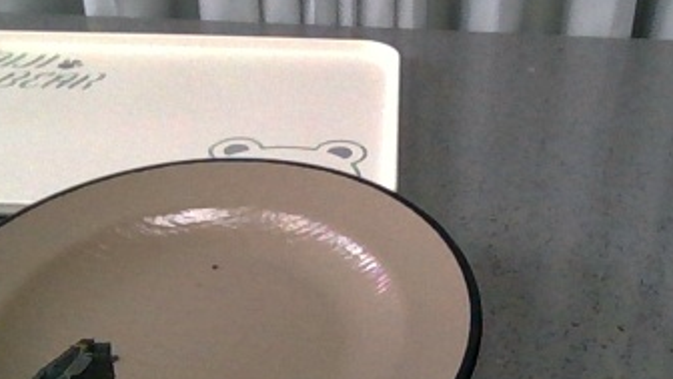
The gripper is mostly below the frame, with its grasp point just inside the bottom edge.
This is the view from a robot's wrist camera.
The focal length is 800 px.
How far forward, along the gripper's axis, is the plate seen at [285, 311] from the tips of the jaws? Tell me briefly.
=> Roughly 0.19 meters.
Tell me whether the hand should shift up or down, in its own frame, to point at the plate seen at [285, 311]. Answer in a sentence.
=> You'd move down.
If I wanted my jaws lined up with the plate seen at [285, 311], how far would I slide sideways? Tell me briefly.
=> Best guess: 0.04 meters left.
